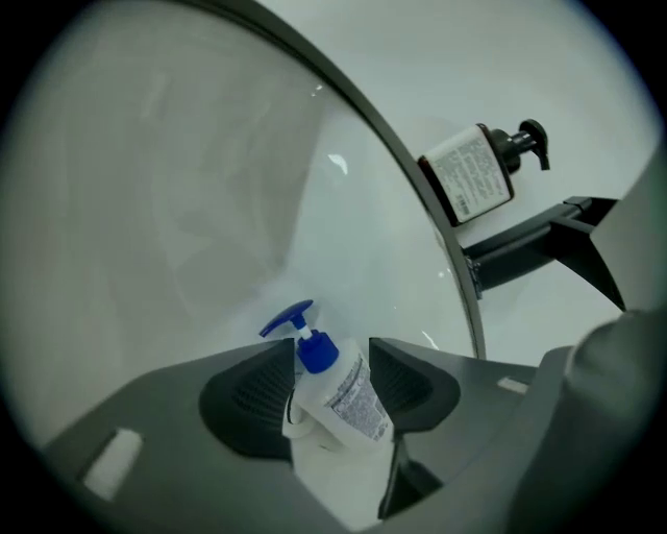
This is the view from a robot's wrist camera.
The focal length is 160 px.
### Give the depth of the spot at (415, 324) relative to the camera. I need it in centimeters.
12.0 centimeters

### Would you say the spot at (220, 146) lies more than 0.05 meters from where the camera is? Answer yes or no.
yes

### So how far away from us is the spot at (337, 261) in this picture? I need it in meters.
0.117 meters

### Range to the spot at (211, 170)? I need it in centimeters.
10.3 centimeters

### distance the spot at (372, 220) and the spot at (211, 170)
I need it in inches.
5.6 inches

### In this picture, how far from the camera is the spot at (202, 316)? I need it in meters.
0.128 meters

